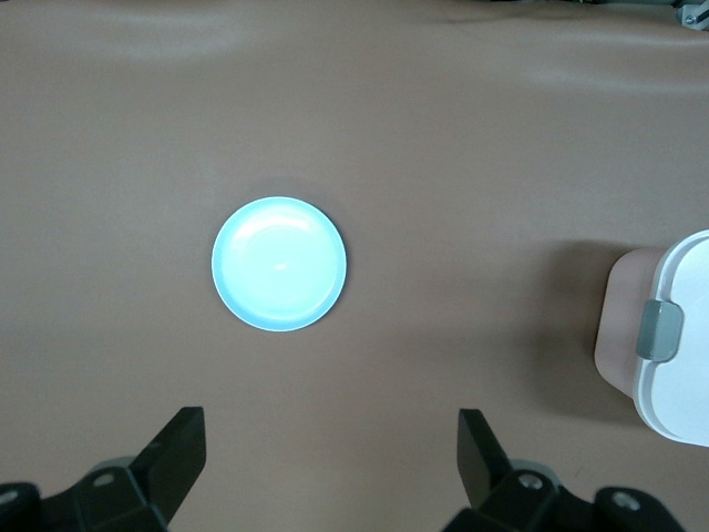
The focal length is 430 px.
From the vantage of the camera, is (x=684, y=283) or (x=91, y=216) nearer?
(x=684, y=283)

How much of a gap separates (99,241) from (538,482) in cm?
65.7

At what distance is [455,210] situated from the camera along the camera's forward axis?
605 millimetres

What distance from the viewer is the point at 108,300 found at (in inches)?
24.08

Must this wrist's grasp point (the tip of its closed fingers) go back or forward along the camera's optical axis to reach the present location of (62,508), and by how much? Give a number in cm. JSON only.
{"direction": "back", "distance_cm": 6.3}

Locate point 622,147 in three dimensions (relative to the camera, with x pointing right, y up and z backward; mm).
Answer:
(372, 173, -599)

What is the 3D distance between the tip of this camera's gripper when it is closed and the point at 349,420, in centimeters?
48.3

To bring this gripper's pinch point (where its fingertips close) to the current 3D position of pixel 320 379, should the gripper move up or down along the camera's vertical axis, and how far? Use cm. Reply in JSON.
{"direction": "down", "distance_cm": 9.4}

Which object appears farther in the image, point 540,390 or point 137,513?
point 540,390

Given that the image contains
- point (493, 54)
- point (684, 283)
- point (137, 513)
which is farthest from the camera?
point (493, 54)

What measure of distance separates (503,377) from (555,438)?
0.120 metres

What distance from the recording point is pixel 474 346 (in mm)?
616

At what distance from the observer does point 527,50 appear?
1.939 ft

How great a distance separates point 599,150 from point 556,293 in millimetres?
210

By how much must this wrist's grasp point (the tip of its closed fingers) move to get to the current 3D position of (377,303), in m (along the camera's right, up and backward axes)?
(0.038, 0.016, -0.448)

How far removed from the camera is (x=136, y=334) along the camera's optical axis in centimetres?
61.4

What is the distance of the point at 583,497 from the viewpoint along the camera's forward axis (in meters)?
0.622

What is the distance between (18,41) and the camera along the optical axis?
0.589 meters

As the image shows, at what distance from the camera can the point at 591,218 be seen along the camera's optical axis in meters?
0.606

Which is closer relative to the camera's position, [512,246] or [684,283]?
[684,283]

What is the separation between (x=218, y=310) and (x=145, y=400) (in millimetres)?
172

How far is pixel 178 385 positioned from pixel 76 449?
0.181 m

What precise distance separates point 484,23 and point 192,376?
0.645m

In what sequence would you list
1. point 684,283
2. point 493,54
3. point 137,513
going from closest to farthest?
point 137,513, point 684,283, point 493,54

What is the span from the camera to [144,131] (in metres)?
0.597

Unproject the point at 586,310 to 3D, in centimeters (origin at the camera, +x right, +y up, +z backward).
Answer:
(32.8, -5.8, -61.3)

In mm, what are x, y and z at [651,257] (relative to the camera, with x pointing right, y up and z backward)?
(353, 16, -511)
